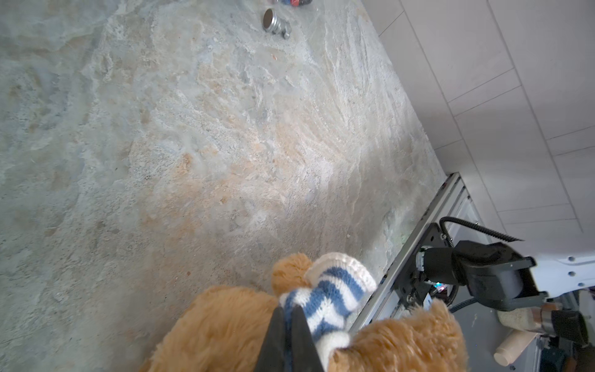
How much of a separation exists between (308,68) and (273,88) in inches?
3.77

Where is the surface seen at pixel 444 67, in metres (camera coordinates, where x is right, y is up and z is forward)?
(0.387, 0.301, 0.508)

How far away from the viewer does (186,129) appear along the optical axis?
0.257 m

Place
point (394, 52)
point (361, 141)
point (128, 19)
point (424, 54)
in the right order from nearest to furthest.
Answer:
1. point (128, 19)
2. point (361, 141)
3. point (424, 54)
4. point (394, 52)

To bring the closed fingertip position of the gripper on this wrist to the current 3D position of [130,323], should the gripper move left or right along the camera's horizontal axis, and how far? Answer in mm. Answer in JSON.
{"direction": "left", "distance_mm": 151}

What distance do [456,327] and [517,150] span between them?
1.902 ft

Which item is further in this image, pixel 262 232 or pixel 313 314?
pixel 262 232

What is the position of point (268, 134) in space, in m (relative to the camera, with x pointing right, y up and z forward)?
(-0.028, 0.090, 0.313)

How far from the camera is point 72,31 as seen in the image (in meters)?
0.219

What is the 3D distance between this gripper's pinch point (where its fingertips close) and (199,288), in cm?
17.7

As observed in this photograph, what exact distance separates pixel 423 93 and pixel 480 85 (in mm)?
113

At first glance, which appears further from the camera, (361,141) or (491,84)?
(491,84)

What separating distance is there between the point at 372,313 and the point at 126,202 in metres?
0.383

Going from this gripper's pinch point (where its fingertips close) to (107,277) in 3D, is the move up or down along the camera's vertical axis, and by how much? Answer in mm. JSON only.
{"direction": "down", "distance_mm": 20}

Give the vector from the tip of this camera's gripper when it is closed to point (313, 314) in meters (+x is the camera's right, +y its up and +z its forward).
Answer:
(0.015, -0.006, 0.014)

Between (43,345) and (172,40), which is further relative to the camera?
(172,40)

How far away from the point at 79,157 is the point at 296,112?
0.914ft

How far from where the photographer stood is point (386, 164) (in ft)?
1.450

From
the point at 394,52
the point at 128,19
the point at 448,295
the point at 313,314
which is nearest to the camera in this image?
the point at 313,314

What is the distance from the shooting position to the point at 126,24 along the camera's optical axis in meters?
0.245

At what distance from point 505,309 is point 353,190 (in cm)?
26.3

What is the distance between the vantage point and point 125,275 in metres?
0.206

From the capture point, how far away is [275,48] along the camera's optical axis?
34.9 centimetres

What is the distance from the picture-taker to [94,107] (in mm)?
217

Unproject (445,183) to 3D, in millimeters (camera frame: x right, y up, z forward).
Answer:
(437, 36, 570)

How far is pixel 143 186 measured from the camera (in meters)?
0.225

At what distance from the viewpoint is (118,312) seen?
0.651 feet
